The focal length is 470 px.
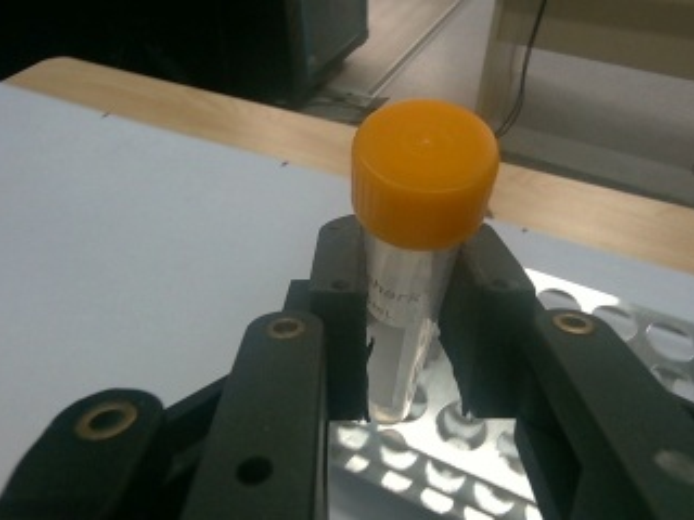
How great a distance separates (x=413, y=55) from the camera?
2.04 m

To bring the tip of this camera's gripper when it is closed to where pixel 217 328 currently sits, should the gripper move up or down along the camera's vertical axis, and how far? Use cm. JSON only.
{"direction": "down", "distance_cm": 3.5}

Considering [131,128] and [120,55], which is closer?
[131,128]

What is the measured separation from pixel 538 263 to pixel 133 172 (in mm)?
329

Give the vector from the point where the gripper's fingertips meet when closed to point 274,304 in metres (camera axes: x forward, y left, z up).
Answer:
(0.190, 0.060, -0.022)

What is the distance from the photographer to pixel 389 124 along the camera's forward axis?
0.06 meters

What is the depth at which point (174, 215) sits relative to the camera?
36.2 cm

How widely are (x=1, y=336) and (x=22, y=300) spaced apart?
28 mm

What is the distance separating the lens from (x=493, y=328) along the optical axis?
0.07m

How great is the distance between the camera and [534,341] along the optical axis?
0.07 metres

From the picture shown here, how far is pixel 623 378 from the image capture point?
6.1 centimetres

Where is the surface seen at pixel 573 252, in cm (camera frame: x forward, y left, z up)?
(32.2, -15.9, 0.5)

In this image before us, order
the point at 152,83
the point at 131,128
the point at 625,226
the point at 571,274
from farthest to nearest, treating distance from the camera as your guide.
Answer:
the point at 152,83, the point at 131,128, the point at 625,226, the point at 571,274

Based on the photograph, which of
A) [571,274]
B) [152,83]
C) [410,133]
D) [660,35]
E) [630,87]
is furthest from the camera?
[630,87]

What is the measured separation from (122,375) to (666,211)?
16.58 inches

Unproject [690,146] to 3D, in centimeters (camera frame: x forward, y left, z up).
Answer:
(155.5, -118.2, 39.2)

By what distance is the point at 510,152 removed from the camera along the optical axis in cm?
155.0

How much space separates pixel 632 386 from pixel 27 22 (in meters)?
1.45

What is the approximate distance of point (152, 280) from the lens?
32.0 centimetres

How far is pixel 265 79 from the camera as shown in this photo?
60.77 inches

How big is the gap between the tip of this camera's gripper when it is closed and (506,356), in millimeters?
40

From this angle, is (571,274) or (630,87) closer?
(571,274)

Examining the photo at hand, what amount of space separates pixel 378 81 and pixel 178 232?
1704 millimetres

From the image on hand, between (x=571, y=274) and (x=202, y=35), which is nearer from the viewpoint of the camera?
(x=571, y=274)

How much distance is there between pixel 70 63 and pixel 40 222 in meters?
0.32

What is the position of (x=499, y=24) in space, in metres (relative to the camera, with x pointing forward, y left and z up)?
(1.317, -0.436, 0.670)

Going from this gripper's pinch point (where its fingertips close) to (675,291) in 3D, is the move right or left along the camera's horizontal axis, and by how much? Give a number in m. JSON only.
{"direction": "right", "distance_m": 0.204}
